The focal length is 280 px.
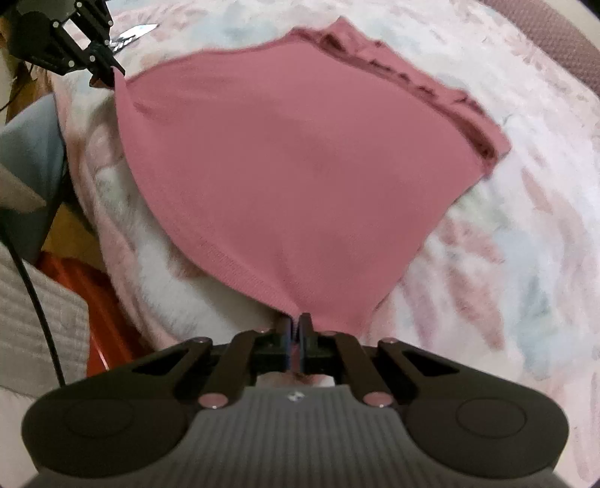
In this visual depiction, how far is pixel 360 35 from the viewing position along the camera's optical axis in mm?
422

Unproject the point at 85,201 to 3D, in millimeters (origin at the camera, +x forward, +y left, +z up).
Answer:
(232, 222, 56)

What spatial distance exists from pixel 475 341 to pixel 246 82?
0.35 metres

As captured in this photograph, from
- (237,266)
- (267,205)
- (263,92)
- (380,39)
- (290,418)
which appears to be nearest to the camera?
(290,418)

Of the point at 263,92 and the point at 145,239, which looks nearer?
the point at 145,239

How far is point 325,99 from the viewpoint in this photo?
11.04 inches

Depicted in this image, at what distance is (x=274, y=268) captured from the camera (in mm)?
174

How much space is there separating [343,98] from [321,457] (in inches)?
13.00

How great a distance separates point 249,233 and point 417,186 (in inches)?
6.59

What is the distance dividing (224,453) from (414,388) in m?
0.05

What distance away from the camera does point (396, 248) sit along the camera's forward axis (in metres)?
0.21

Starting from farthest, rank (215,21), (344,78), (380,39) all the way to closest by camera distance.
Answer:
(380,39), (215,21), (344,78)

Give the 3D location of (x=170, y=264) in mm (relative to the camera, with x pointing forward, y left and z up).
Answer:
(197, 95, -8)

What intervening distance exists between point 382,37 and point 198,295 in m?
0.62

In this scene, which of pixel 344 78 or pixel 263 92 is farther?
pixel 344 78

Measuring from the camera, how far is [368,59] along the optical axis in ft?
1.18

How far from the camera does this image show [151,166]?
0.620 feet

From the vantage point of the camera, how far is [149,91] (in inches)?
9.42

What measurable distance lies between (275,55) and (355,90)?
0.13 m

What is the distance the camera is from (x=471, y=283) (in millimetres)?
212

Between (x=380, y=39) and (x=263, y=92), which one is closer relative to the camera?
(x=263, y=92)

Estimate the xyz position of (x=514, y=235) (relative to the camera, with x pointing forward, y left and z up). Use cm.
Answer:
(25.1, -25.1, 2.1)

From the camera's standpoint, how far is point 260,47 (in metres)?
0.33
